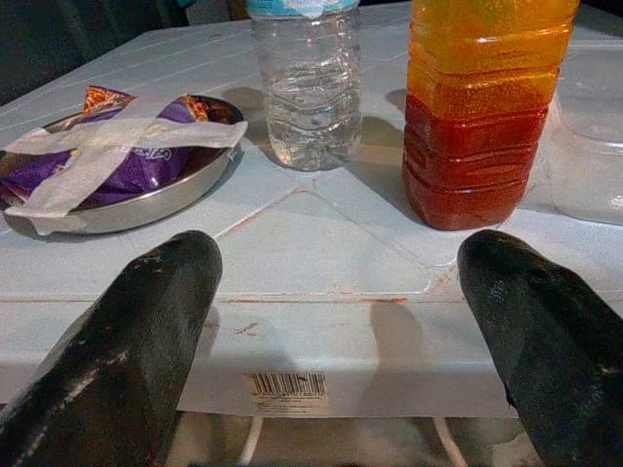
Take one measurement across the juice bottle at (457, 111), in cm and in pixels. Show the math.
Real size ≈ 5.9 cm
Edges: (405, 109), (546, 117)
Apparent size = √((546 - 405)² + (117 - 109)²) = 141 px
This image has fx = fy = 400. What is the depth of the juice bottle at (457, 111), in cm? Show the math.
Distance from the camera = focal length × real size / apparent size = 400 × 5.9 / 141 = 16.7 cm
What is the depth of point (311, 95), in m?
0.228
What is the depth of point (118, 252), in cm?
20.8
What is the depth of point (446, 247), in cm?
18.5
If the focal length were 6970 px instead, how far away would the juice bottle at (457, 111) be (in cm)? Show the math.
Distance from the camera = focal length × real size / apparent size = 6970 × 5.9 / 141 = 291.7 cm
